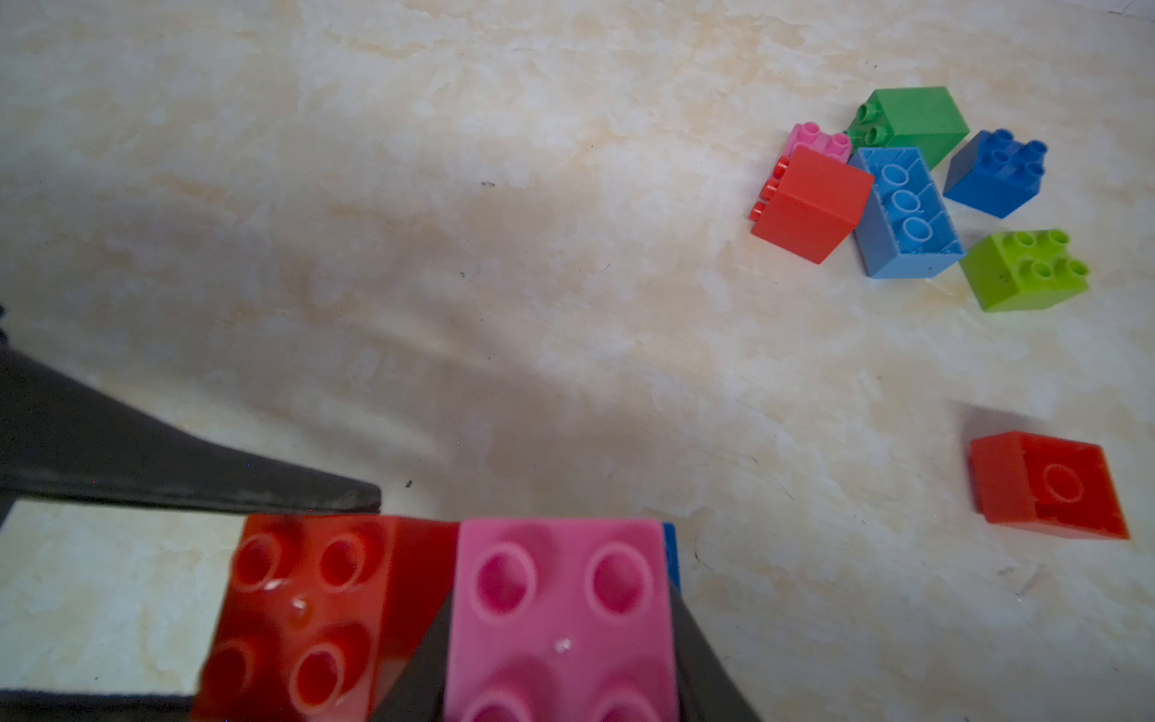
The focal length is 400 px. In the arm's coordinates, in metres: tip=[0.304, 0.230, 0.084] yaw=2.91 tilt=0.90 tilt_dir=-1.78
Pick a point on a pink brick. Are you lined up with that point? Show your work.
Pink brick: at (559, 633)
Spot straight below the gripper: (565, 577)
Error right in the picture ~ 0.000 m
Error up in the picture ~ -0.005 m
Picture right, in the arm's axes = (cos(yaw), sin(yaw)) = (cos(2.91), sin(2.91)) = (-0.973, 0.230)
Picture up, in the arm's axes = (-sin(yaw), cos(yaw)) = (-0.230, -0.973)
Move = error right * picture right + error up * picture up = 0.000 * (-0.973, 0.230) + (-0.005) * (-0.230, -0.973) = (0.001, 0.005) m
Goal = tip + move = (0.304, 0.230) + (0.001, 0.005) = (0.305, 0.235) m
Length of the move = sqrt(0.001**2 + 0.005**2) = 0.005 m
Lined up (within 0.02 m)? 0.005 < 0.02, so yes
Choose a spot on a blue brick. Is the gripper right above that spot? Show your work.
Blue brick: at (904, 234)
Spot straight below the gripper: (565, 577)
Error right in the picture ~ 0.161 m
Error up in the picture ~ 0.135 m
Picture right, in the arm's axes = (cos(yaw), sin(yaw)) = (cos(2.91), sin(2.91)) = (-0.973, 0.230)
Picture up, in the arm's axes = (-sin(yaw), cos(yaw)) = (-0.230, -0.973)
Move = error right * picture right + error up * picture up = 0.161 * (-0.973, 0.230) + 0.135 * (-0.230, -0.973) = (-0.188, -0.094) m
Goal = tip + move = (0.304, 0.230) + (-0.188, -0.094) = (0.116, 0.136) m
Length of the move = sqrt((-0.188)**2 + (-0.094)**2) = 0.210 m
Lined up (within 0.02 m)? 0.210 >= 0.02, so no
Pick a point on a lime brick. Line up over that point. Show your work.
Lime brick: at (1024, 274)
Spot straight below the gripper: (565, 577)
Error right in the picture ~ 0.211 m
Error up in the picture ~ 0.113 m
Picture right, in the arm's axes = (cos(yaw), sin(yaw)) = (cos(2.91), sin(2.91)) = (-0.973, 0.230)
Picture up, in the arm's axes = (-sin(yaw), cos(yaw)) = (-0.230, -0.973)
Move = error right * picture right + error up * picture up = 0.211 * (-0.973, 0.230) + 0.113 * (-0.230, -0.973) = (-0.231, -0.061) m
Goal = tip + move = (0.304, 0.230) + (-0.231, -0.061) = (0.073, 0.169) m
Length of the move = sqrt((-0.231)**2 + (-0.061)**2) = 0.239 m
Lined up to begin with (within 0.02 m)? 0.239 >= 0.02, so no
